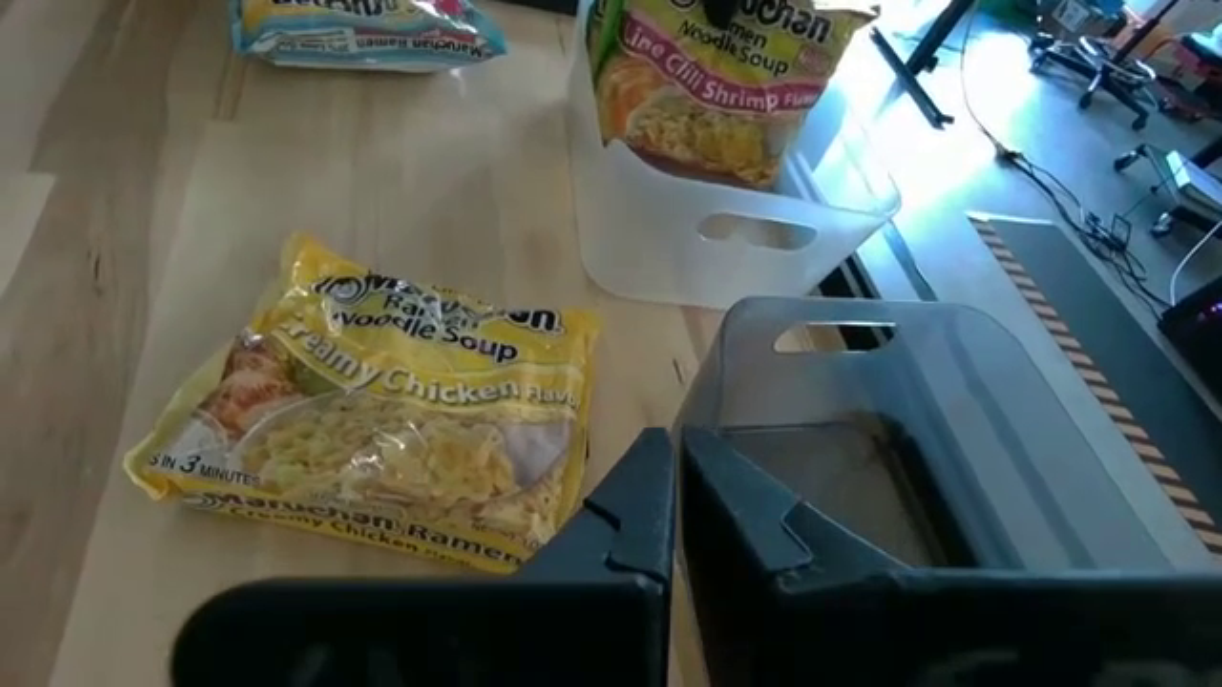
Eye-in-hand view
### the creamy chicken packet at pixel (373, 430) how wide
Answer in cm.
12.9 centimeters

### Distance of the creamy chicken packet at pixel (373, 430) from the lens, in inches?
7.6 inches

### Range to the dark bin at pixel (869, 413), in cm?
30.3 centimeters

